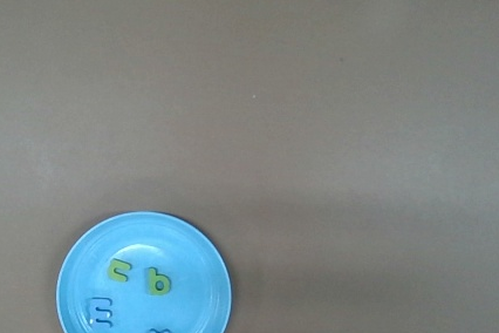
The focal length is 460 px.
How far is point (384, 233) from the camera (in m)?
0.549
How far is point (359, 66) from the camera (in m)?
0.528
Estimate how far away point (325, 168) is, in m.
0.538
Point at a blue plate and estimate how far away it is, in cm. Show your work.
Location: (190, 253)
Edges: (56, 296), (231, 296)
Size in pixels = 231 − 56 = 175 px
Real size ≈ 20.0 cm
Distance = focal length × real size / size in pixels = 460 × 20.0 / 175 = 52.6 cm
